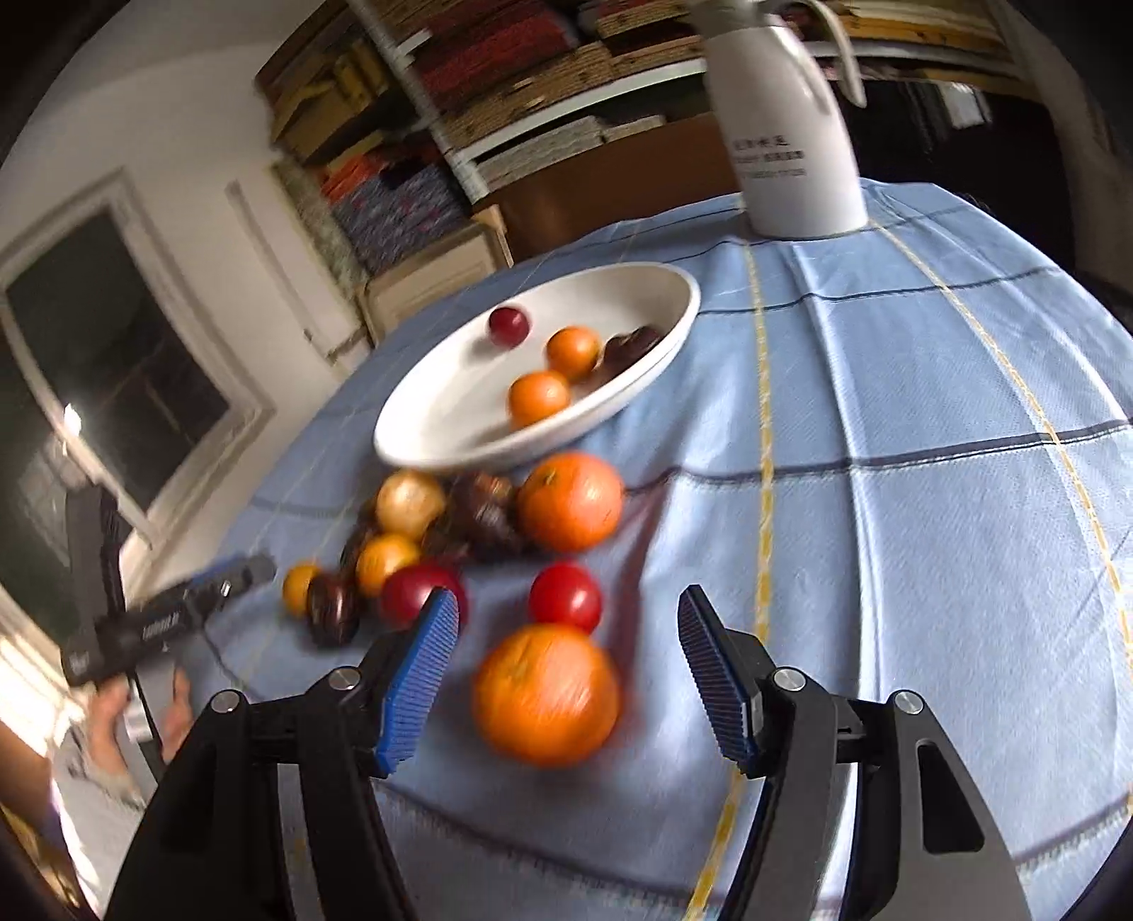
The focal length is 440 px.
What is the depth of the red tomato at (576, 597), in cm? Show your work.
Actual size ≈ 2.7 cm
Edge pixels: (530, 588), (602, 602)
Size in the image = √((602 - 530)² + (602 - 588)²) = 73 px
Depth = focal length · actual size / size in the image = 440 · 2.7 / 73 = 16.3 cm
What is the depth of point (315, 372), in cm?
134.1
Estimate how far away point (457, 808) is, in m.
0.124
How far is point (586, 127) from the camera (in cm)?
95.1
